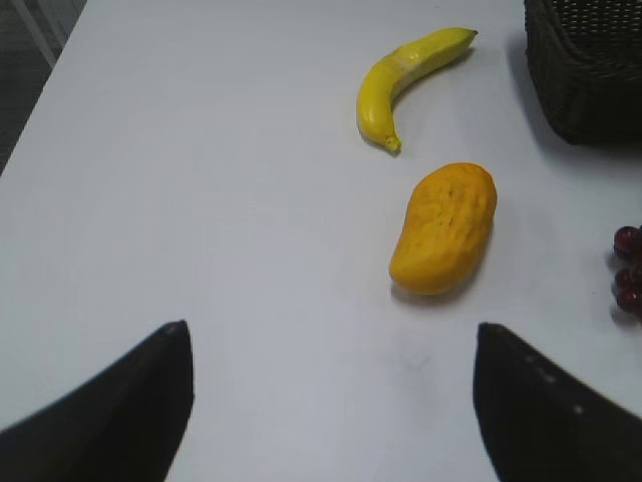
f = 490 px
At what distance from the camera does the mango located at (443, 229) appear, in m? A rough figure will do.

0.32 meters.

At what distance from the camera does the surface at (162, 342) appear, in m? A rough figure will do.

0.10 meters.

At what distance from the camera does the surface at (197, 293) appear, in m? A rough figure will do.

0.37 meters.

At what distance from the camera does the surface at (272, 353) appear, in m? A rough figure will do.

0.33 meters.

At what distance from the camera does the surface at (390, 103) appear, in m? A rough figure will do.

0.45 meters.

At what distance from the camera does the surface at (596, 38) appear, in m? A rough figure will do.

0.48 meters.

